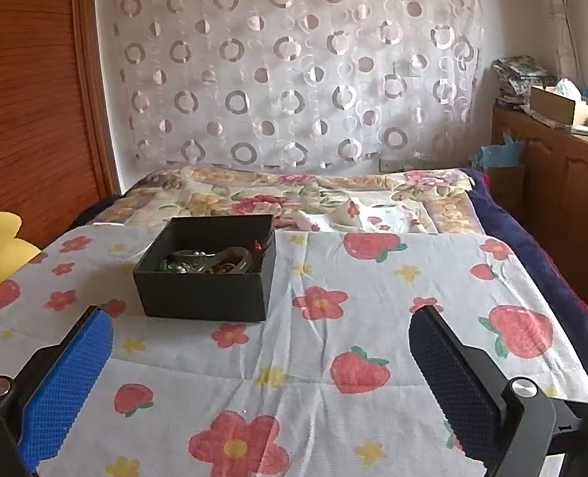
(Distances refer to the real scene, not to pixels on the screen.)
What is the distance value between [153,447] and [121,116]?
2359 millimetres

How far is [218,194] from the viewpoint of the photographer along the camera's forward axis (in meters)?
1.35

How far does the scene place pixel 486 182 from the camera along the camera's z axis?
1.36m

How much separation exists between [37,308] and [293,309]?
0.991ft

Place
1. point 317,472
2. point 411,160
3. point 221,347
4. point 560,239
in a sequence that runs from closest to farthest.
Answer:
point 317,472
point 221,347
point 560,239
point 411,160

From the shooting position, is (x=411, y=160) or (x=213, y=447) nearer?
(x=213, y=447)

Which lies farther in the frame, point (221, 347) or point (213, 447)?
point (221, 347)

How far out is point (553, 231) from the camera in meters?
1.41

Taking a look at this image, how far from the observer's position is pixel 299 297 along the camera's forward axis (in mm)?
380

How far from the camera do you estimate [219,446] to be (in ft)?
0.74

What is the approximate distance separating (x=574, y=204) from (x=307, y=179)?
1199 mm

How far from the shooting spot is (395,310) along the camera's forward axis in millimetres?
352

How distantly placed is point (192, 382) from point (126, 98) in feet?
7.48

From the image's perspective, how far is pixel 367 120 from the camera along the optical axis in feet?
6.75

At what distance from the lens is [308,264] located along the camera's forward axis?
1.428ft

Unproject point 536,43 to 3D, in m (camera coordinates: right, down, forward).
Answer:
(1.580, -1.175, 1.696)

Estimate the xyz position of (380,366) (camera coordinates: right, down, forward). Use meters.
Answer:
(0.074, 0.107, 0.289)

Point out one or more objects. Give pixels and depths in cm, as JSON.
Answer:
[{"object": "strawberry-print bedspread", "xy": [323, 402], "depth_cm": 26.0}]
